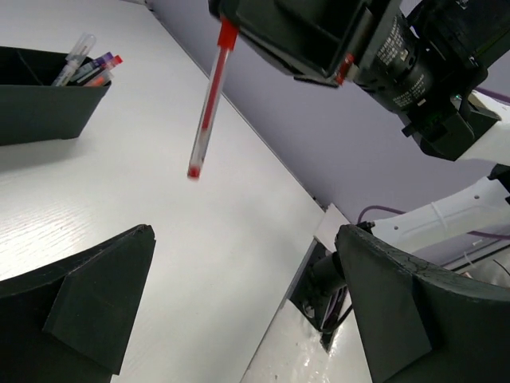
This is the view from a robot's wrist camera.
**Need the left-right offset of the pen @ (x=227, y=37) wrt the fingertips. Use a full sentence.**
The lateral move that lines the hand up with the pen @ (x=227, y=37) is 11 mm to the left.

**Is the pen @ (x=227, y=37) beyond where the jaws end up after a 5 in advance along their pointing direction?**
no

